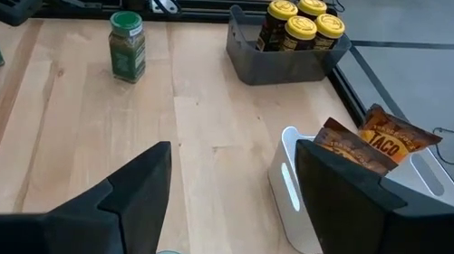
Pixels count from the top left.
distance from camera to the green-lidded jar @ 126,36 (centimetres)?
I'd say 41.9 centimetres.
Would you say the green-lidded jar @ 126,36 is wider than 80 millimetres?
no
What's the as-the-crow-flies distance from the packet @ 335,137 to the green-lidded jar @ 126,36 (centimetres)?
It's about 30.5 centimetres.
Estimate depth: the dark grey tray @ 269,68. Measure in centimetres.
About 48.9 centimetres.
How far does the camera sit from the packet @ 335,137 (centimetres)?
It's 33.1 centimetres away.
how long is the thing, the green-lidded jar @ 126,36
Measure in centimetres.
Around 11.1 centimetres long.
